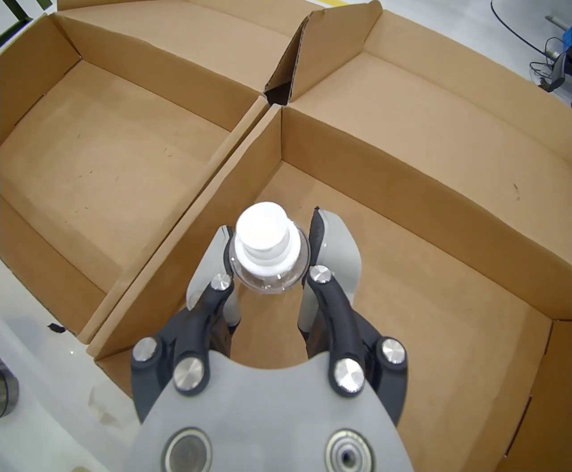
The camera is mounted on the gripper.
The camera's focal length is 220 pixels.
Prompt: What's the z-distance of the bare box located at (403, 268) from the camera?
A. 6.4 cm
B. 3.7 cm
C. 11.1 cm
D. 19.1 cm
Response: D

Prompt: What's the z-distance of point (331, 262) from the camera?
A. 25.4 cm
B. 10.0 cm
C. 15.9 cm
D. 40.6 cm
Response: B

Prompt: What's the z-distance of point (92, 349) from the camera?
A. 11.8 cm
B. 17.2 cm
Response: A

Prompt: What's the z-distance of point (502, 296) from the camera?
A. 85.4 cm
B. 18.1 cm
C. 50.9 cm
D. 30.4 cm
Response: B

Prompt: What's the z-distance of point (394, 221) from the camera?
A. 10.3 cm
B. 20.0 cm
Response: B

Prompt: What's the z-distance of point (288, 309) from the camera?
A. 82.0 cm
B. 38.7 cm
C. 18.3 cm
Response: C

